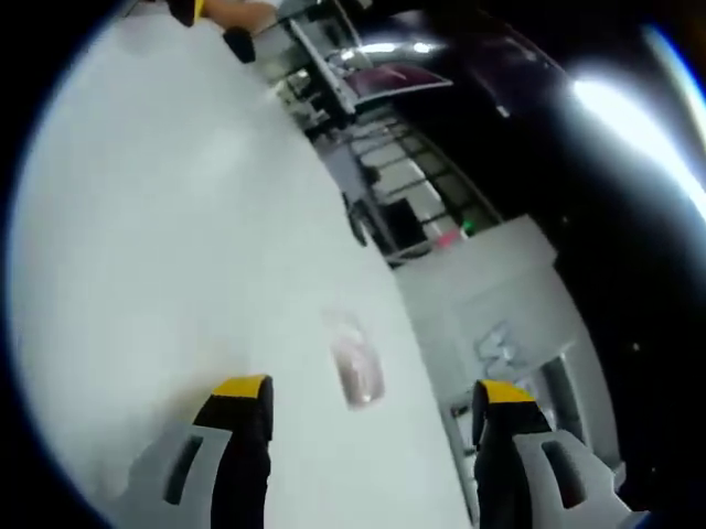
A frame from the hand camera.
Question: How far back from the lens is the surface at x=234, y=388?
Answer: About 8.0 centimeters.

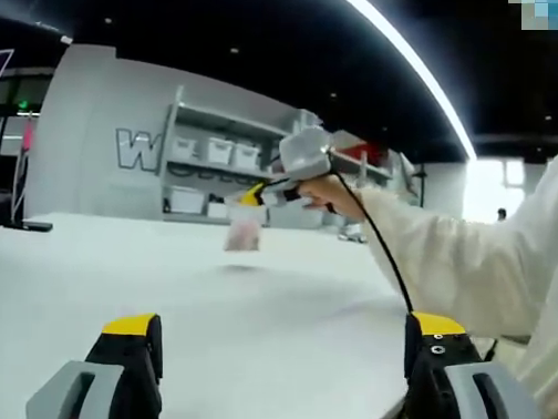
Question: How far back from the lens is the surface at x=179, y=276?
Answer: About 34.7 centimeters.

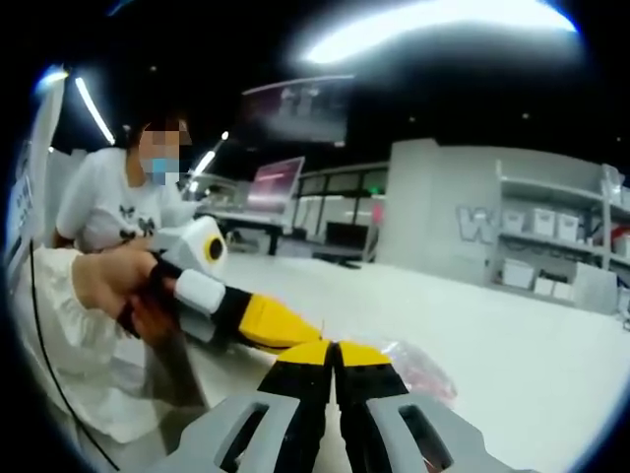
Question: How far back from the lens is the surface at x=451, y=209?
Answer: About 247.5 centimeters.

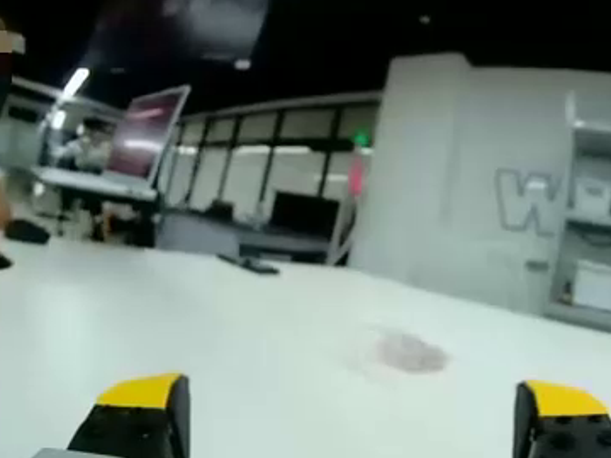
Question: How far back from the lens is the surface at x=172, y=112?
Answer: About 74.1 centimeters.

